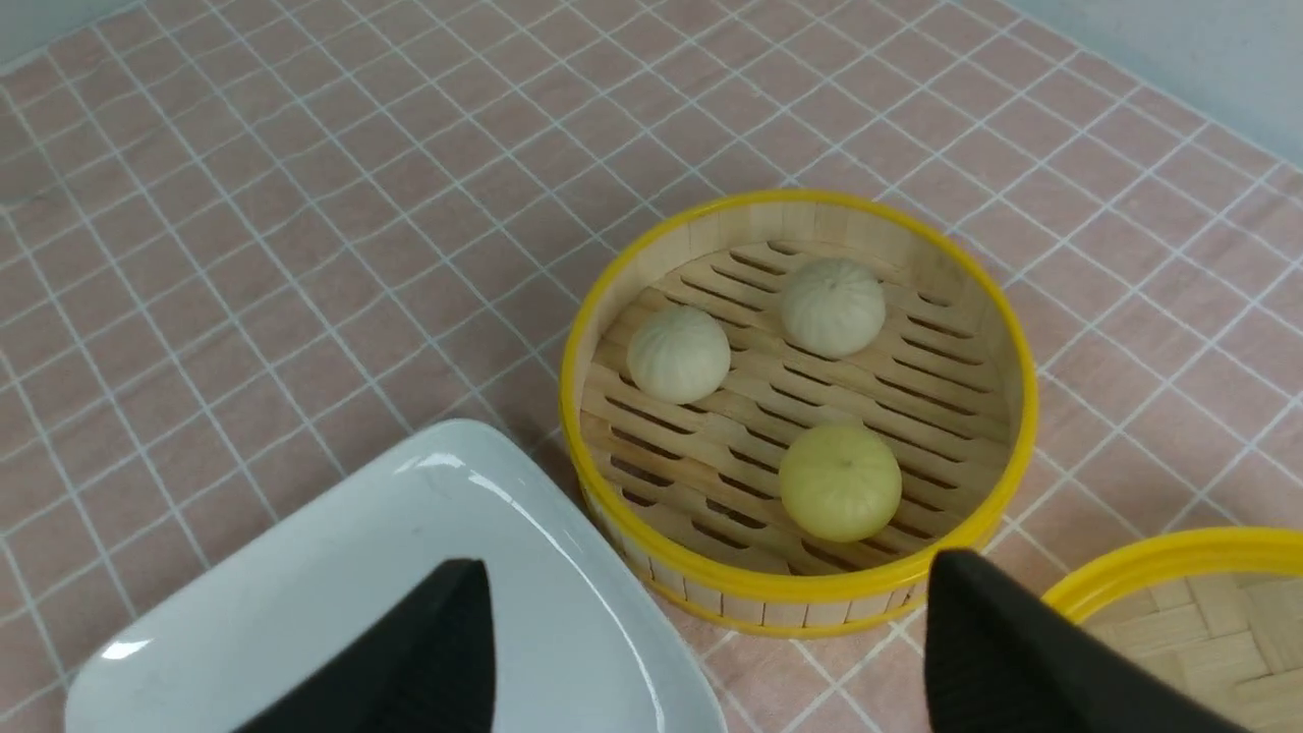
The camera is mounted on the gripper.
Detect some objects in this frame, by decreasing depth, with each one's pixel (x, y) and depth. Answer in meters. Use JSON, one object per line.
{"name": "bamboo steamer basket", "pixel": [686, 496], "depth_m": 0.444}
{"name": "white plate", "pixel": [582, 646], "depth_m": 0.430}
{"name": "bamboo steamer basket", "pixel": [1215, 615], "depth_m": 0.393}

